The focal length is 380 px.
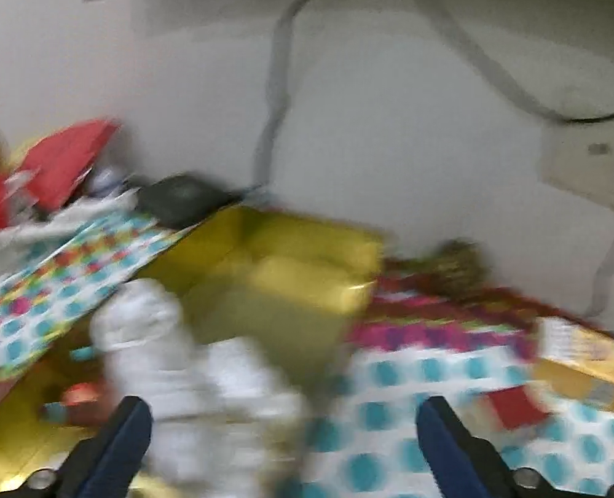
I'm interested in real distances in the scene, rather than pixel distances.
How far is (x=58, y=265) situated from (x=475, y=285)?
0.40 metres

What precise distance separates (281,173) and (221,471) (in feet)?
1.15

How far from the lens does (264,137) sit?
428 mm

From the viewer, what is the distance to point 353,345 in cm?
26.7

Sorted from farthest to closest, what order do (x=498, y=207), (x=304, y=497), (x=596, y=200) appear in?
(x=498, y=207) → (x=596, y=200) → (x=304, y=497)

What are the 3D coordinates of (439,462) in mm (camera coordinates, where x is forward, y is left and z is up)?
(85, -37, -56)

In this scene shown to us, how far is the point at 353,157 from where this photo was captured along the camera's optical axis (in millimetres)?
380

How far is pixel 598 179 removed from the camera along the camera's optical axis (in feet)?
0.82

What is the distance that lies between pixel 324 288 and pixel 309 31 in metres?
0.26

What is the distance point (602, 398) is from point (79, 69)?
855 millimetres

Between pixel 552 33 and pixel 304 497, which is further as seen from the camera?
pixel 552 33

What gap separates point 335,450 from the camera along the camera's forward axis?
192mm

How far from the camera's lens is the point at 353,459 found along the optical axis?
0.612 ft

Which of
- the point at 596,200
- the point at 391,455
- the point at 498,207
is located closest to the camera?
the point at 391,455

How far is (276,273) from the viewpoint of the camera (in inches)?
13.13

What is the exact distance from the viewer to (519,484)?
62 mm

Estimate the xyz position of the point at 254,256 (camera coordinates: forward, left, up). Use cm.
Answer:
(35.5, 4.9, -0.7)

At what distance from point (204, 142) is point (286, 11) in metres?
0.21

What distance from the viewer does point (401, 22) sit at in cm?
29.2

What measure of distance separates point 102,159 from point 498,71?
0.55 metres

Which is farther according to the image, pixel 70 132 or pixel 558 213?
pixel 70 132

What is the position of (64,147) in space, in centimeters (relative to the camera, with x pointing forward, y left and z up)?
(50.6, 38.4, 17.7)
